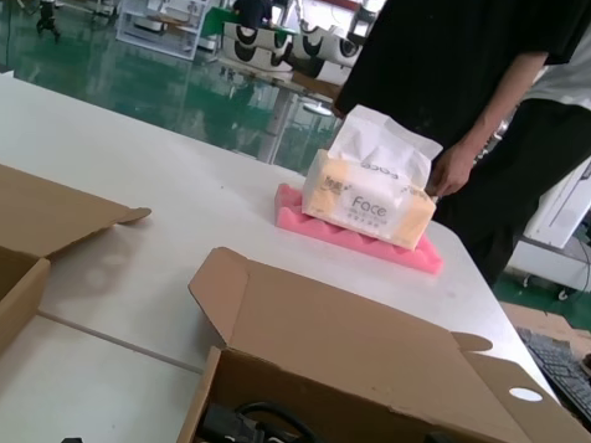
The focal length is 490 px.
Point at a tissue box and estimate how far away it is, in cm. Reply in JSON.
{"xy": [371, 195], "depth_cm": 62.1}
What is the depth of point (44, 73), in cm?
419.5
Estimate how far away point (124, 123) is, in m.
0.871
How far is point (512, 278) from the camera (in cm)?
243.9
